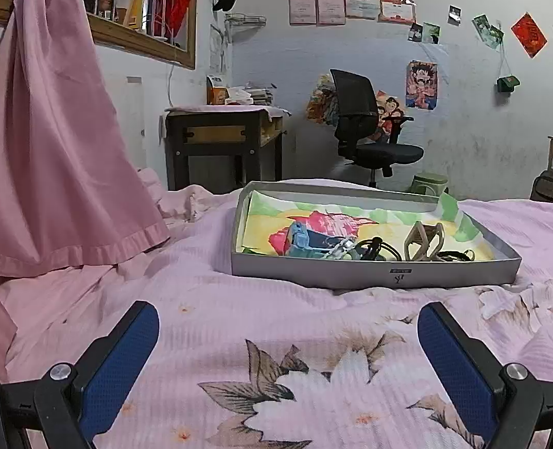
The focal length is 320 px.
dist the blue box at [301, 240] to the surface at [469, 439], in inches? roughly 9.2 inches
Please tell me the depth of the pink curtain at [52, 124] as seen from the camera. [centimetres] roughly 42.0 centimetres
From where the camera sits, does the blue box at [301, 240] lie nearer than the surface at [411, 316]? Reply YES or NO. NO
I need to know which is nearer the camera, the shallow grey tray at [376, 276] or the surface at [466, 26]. the shallow grey tray at [376, 276]
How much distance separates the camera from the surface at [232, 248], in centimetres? roughly 30.0 centimetres
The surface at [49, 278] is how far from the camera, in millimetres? roughly 461 millimetres
